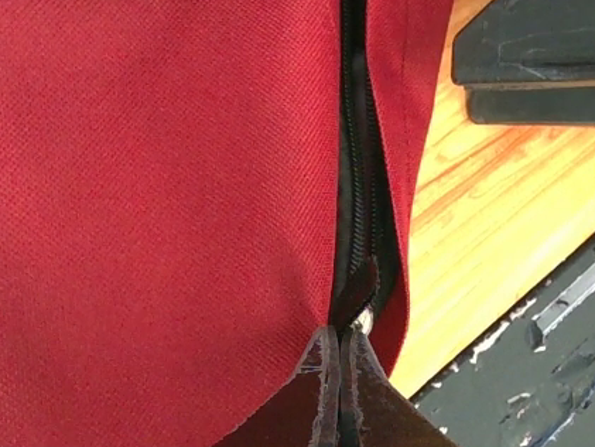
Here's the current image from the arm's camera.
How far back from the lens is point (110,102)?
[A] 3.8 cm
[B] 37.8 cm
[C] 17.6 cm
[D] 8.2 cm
[C] 17.6 cm
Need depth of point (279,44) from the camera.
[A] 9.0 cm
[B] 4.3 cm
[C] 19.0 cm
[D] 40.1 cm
[C] 19.0 cm
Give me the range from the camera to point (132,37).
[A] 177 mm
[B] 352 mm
[A] 177 mm
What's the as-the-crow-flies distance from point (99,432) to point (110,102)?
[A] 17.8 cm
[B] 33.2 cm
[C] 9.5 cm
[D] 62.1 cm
[C] 9.5 cm
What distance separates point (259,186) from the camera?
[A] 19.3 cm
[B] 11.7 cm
[A] 19.3 cm
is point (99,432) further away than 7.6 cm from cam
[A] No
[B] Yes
[B] Yes
